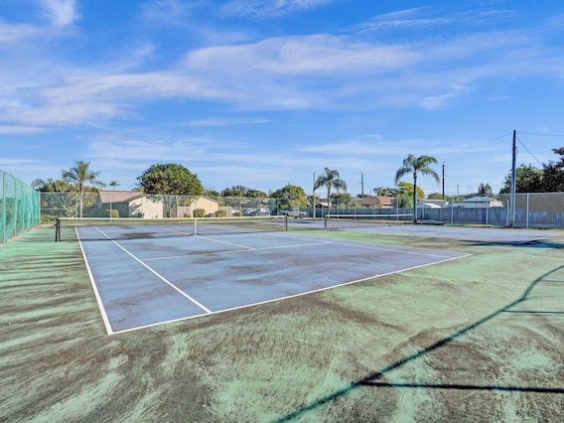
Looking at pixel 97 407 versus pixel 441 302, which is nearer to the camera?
pixel 97 407

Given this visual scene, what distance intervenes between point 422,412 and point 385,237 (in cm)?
1511

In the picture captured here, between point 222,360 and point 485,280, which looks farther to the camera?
point 485,280

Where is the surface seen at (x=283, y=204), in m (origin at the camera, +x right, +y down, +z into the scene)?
(0.24, -1.23, 54.91)

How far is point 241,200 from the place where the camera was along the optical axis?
138 feet

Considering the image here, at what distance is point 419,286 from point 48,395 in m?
6.18

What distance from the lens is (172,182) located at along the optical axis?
53.9 metres

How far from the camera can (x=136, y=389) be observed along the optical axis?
2932mm

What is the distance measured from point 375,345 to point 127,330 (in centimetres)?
319

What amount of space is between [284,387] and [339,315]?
2120 mm

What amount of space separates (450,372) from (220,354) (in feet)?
7.78

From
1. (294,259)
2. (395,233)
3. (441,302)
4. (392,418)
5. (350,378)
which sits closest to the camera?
(392,418)

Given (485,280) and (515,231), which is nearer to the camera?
(485,280)

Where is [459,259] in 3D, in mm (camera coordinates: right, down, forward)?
(5455, 1487, 10090)

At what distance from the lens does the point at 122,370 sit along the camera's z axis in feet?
10.7

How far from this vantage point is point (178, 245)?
13.4 m

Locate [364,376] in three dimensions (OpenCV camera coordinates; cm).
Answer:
(80, 159, 315)

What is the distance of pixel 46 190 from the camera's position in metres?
49.4

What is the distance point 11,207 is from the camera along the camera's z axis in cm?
1493

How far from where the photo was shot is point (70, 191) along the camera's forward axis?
157 ft

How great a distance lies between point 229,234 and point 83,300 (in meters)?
13.1

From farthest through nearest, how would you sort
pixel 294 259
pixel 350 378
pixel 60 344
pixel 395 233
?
pixel 395 233 → pixel 294 259 → pixel 60 344 → pixel 350 378

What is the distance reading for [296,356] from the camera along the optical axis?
3.57 m
